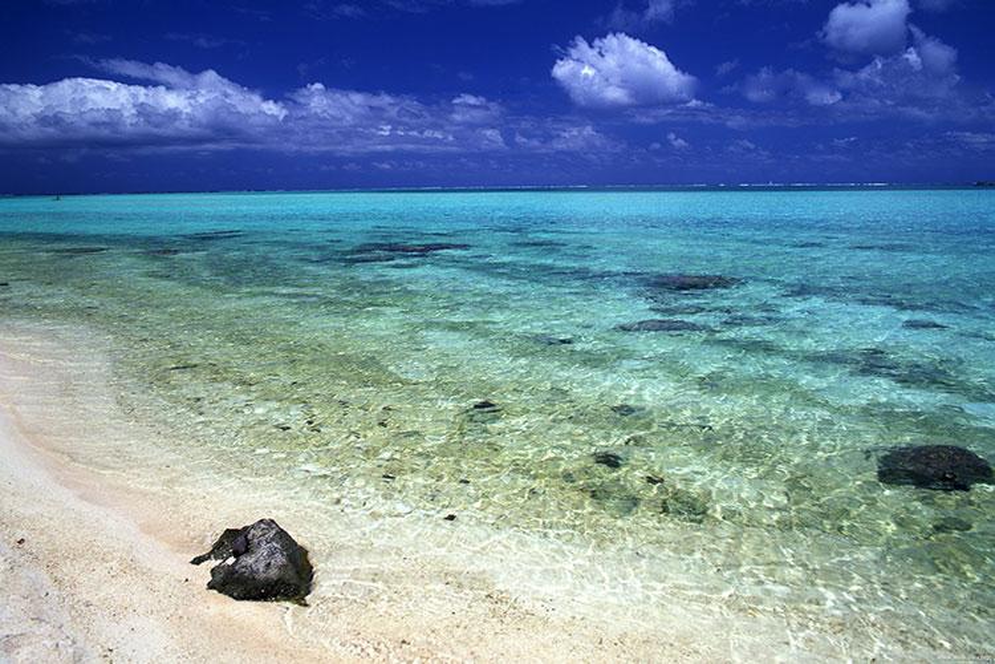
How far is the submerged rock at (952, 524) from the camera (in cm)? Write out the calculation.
Opposite edges: (931, 527), (970, 523)
Real span ≈ 35.7 cm
Apparent span = √((970 - 931)² + (527 - 523)²) = 39 px
Focal length ≈ 620 px
Distance from the camera = focal length · real span / apparent span = 620 · 35.7 / 39 = 567.5 cm
